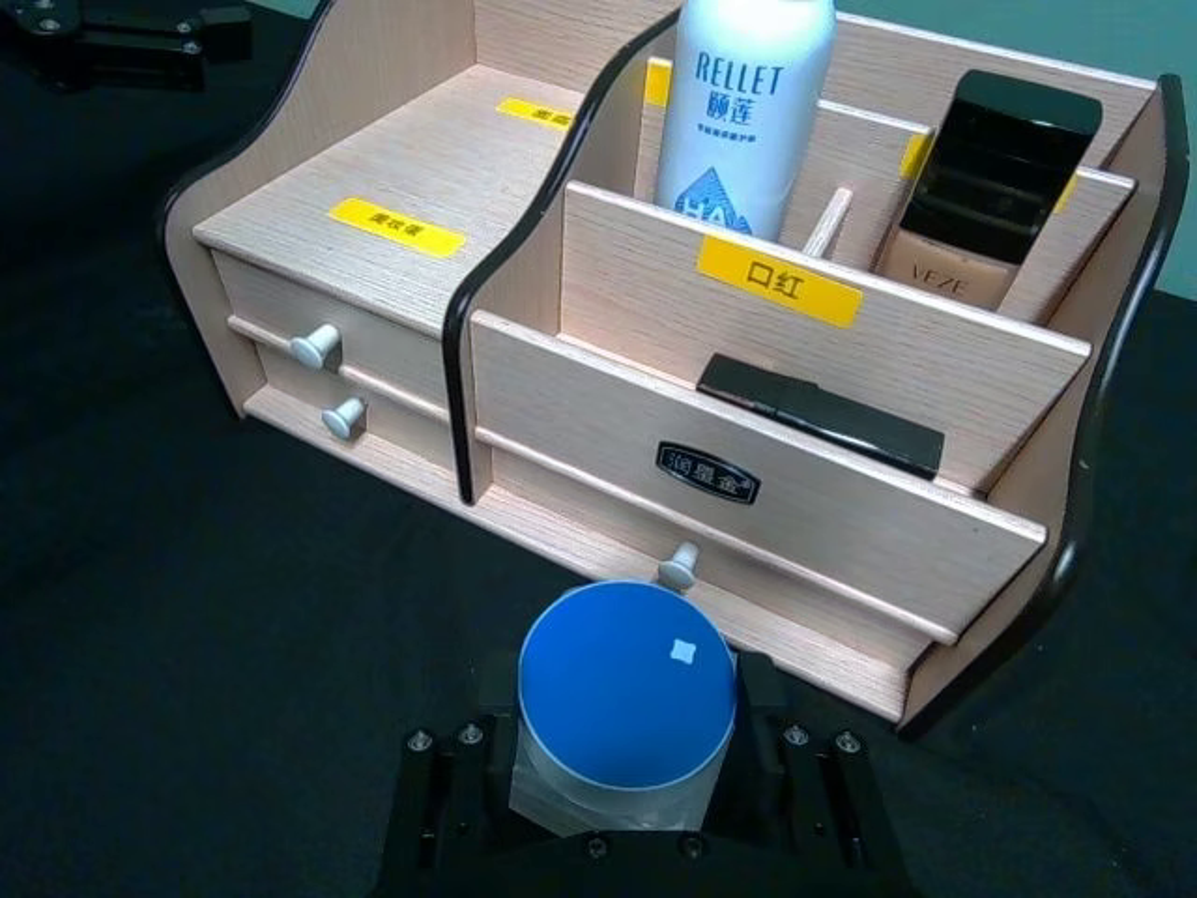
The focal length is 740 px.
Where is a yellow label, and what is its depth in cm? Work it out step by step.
Position in the image: (771, 279)
Opposite edges: (699, 250), (855, 312)
Size in the image = sqrt((855 - 699)^2 + (312 - 250)^2) = 168 px
Real size: about 5.0 cm
Distance from the camera = focal length * real size / size in the image = 740 * 5.0 / 168 = 22.0 cm
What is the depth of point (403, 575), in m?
0.26
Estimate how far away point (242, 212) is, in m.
0.25
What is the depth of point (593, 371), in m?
0.20
